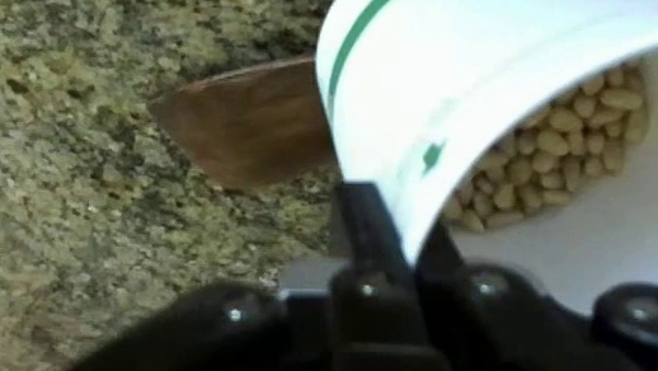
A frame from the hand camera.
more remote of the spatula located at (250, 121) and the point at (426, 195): spatula located at (250, 121)
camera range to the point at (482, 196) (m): 0.23
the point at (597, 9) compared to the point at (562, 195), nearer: point at (597, 9)
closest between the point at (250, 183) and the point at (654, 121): point at (654, 121)
